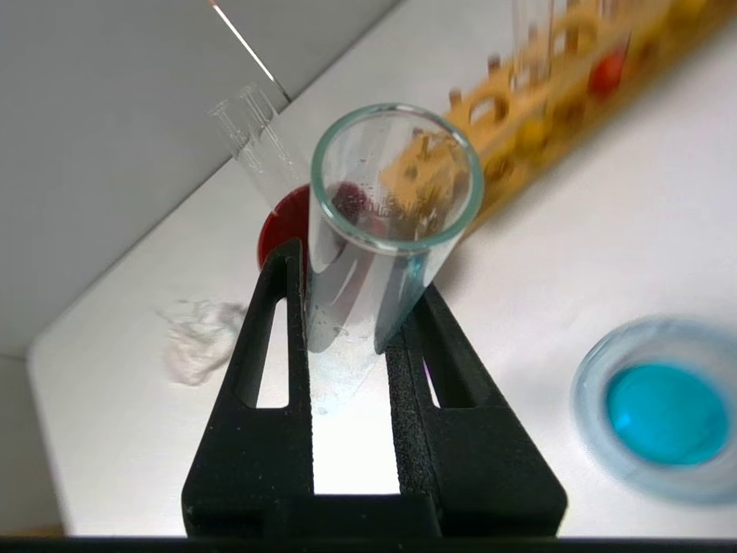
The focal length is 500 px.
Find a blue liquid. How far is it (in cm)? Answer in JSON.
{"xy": [665, 405], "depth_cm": 27.4}
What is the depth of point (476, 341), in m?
0.333
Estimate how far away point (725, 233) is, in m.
0.287
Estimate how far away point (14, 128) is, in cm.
36.8
